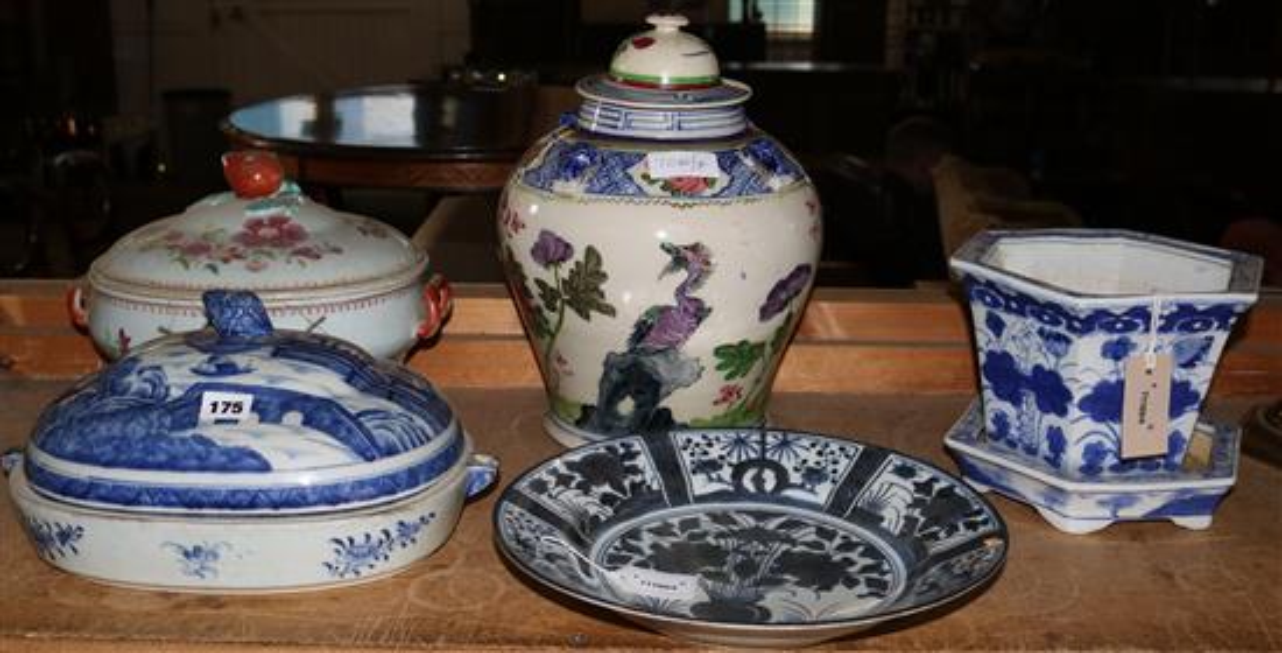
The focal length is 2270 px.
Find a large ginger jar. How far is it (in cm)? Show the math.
Position in the image: (658, 246)
Edges: (649, 427), (672, 17)
Apparent span = sqrt((672 - 649)^2 + (427 - 17)^2) = 411 px
True span: about 36.1 cm
Distance = focal length * true span / apparent span = 2270 * 36.1 / 411 = 199.4 cm
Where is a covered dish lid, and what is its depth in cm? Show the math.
Position in the image: (243, 423)
Edges: (33, 437), (453, 418)
Apparent span = sqrt((453 - 33)^2 + (437 - 418)^2) = 420 px
True span: about 32.6 cm
Distance = focal length * true span / apparent span = 2270 * 32.6 / 420 = 176.2 cm
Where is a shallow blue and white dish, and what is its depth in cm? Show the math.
Position in the image: (751, 532)
Edges: (495, 523), (1003, 546)
Apparent span = sqrt((1003 - 495)^2 + (546 - 523)^2) = 509 px
True span: about 42.1 cm
Distance = focal length * true span / apparent span = 2270 * 42.1 / 509 = 187.8 cm
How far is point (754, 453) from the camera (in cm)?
197.1
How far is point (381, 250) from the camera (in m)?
2.04
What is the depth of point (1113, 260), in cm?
205.6
